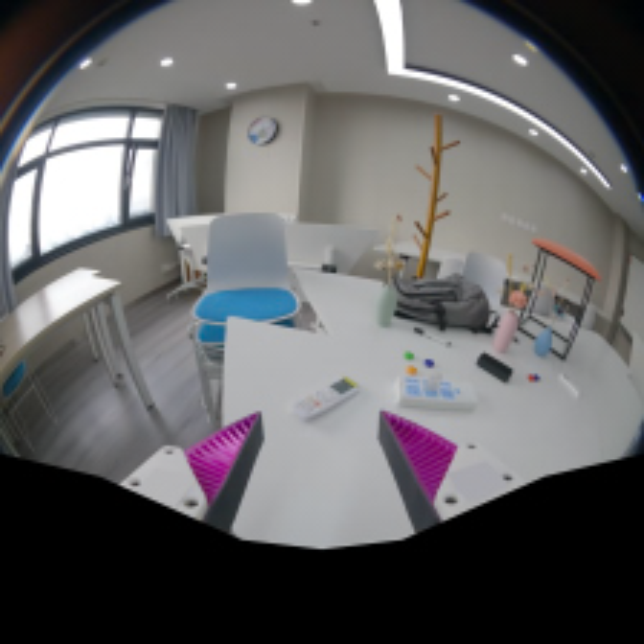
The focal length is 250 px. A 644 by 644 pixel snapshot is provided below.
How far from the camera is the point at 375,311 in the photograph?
100.3 centimetres

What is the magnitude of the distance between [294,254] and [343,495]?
1.686 m

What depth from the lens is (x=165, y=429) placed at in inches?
46.78

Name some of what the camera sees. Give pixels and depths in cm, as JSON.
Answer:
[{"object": "gray backpack", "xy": [432, 297], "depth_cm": 91.4}, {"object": "wooden branch stand", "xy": [435, 196], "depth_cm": 123.1}, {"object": "white table", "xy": [317, 490], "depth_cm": 34.9}, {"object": "blue seat", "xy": [248, 288], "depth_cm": 126.1}]

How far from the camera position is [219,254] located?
1187mm

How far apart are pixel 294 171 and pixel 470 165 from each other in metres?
2.060

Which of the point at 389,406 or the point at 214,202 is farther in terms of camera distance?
the point at 214,202

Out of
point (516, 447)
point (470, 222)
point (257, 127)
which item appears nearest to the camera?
point (516, 447)

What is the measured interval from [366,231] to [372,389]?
1.406m

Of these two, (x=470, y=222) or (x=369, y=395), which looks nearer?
(x=369, y=395)

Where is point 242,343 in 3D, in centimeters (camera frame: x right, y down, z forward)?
(-23.6, 6.7, 72.1)

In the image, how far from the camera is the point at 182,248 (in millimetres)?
2471

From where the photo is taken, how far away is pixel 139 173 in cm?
195.2

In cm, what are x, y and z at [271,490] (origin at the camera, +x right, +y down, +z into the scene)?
(-8.4, 28.0, 34.0)

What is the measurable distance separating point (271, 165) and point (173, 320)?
1978 millimetres

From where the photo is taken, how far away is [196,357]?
42.65 inches

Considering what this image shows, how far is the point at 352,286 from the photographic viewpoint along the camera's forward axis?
1.260 metres

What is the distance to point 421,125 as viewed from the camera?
6.751 feet
